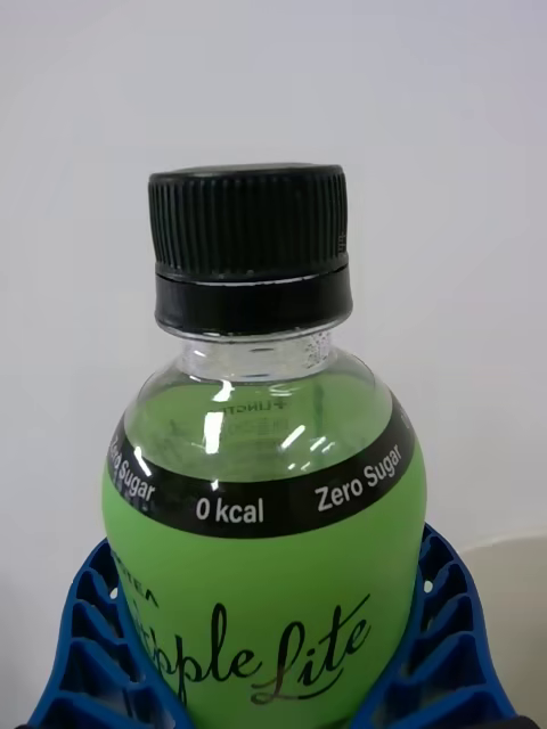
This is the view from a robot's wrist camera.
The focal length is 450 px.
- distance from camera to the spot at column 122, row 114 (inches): 15
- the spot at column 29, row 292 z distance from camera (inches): 16
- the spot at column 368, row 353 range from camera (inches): 15
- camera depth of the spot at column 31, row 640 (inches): 17
